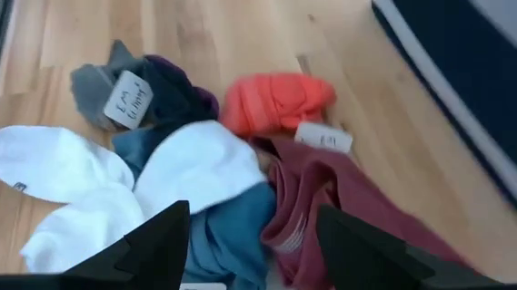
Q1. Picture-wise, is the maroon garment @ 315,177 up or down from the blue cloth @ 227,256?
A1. Up

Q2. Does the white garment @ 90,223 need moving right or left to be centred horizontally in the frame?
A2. Right

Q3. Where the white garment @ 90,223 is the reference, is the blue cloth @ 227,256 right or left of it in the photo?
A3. Right

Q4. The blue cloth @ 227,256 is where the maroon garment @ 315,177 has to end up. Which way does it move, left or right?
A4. Left

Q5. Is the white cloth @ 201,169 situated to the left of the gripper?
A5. Yes

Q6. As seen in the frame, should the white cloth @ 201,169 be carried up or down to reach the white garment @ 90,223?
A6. Down

